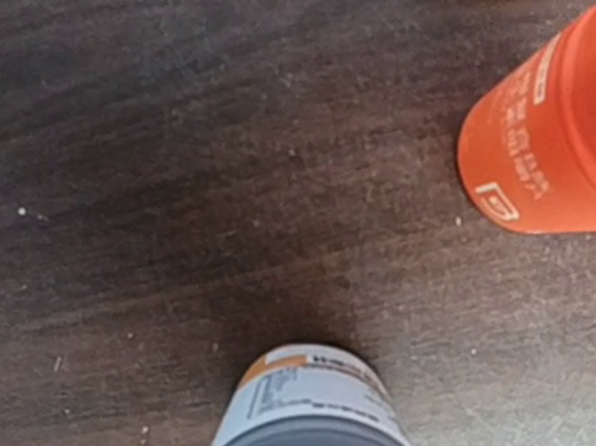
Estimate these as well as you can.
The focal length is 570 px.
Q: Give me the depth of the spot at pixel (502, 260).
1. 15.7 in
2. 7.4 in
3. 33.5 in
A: 2.
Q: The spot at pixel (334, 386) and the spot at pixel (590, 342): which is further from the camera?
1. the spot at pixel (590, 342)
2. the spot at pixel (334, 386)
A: 1.
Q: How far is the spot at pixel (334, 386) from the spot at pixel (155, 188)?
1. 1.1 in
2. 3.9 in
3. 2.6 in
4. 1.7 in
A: 2.
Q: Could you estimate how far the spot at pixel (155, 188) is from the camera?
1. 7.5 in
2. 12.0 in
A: 1.
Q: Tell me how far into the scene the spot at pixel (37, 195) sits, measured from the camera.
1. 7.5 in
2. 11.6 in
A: 1.
